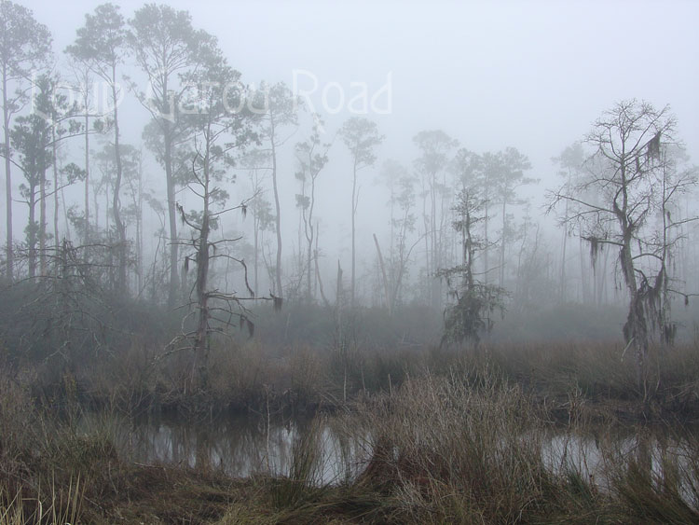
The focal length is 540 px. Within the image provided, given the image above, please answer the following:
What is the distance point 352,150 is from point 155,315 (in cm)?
2078

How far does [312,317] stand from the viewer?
28812mm

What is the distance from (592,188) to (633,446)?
4156 cm

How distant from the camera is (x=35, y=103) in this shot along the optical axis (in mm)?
22297

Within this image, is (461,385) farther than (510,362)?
No

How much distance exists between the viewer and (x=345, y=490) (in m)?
5.76

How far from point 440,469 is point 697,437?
7.33 metres

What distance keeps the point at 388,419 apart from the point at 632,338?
8.32 metres

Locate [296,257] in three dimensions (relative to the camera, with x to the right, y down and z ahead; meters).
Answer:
(-4.81, -0.43, 49.03)

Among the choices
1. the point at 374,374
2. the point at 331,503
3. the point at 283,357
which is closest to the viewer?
the point at 331,503

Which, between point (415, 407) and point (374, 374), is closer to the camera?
point (415, 407)

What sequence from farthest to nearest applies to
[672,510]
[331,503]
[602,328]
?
[602,328] > [331,503] > [672,510]

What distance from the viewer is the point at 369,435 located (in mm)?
6684

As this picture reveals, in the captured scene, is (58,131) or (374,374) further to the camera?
(58,131)

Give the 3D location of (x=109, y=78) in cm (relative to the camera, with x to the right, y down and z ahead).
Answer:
(-1247, -954, 2788)

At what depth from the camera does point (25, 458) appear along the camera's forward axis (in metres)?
5.95

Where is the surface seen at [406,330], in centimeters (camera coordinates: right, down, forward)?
(294, 349, 2753)

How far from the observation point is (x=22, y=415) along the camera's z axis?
6594 millimetres

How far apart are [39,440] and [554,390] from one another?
40.1 feet

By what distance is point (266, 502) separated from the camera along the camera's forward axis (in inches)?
214

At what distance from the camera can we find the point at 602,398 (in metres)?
13.5

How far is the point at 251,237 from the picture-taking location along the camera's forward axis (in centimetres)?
7638

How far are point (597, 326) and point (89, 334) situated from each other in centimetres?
2571
